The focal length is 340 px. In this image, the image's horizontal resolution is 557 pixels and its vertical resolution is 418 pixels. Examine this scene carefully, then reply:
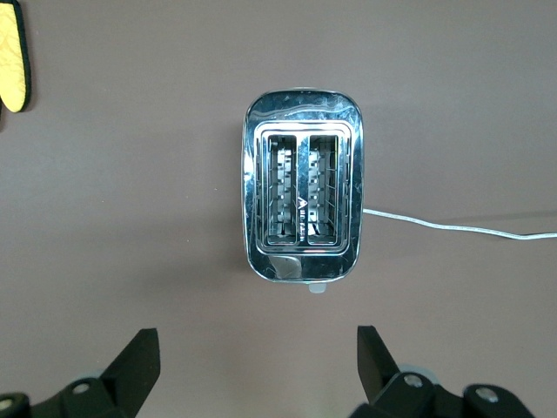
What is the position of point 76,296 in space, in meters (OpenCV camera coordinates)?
(-0.390, 0.164, 0.636)

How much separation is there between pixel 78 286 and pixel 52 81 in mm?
372

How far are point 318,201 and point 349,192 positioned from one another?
59 mm

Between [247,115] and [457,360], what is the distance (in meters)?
0.605

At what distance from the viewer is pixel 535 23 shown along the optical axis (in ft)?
1.831

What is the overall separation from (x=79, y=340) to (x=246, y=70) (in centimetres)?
59.8

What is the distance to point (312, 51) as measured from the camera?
1.869 feet

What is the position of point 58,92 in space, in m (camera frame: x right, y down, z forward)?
(-0.389, -0.206, 0.584)

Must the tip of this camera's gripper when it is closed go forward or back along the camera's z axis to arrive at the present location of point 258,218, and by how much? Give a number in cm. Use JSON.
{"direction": "forward", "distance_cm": 26.5}

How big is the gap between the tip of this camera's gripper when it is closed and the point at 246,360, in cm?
54.3

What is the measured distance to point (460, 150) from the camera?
1.934 ft

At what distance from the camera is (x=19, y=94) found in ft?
1.865

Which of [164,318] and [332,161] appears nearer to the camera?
[332,161]

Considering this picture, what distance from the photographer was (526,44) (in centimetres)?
56.3

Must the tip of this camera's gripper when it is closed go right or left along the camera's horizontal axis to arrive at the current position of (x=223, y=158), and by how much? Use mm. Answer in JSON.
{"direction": "left", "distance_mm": 91}

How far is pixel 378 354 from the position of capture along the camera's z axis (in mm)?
124

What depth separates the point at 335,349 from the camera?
0.647 meters

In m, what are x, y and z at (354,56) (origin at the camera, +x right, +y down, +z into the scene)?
(0.126, -0.262, 0.570)

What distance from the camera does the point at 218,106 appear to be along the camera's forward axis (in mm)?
585

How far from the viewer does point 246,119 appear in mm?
416

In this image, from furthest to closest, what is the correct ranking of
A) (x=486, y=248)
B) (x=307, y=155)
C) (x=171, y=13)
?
(x=486, y=248), (x=171, y=13), (x=307, y=155)

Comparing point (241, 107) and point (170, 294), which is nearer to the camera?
point (241, 107)

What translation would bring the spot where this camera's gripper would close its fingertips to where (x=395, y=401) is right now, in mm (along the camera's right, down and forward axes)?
(44, -5, -68)

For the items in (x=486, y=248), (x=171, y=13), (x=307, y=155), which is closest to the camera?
(x=307, y=155)

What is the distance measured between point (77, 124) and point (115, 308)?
0.346m

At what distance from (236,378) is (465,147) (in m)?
0.607

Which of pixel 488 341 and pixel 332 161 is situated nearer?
pixel 332 161
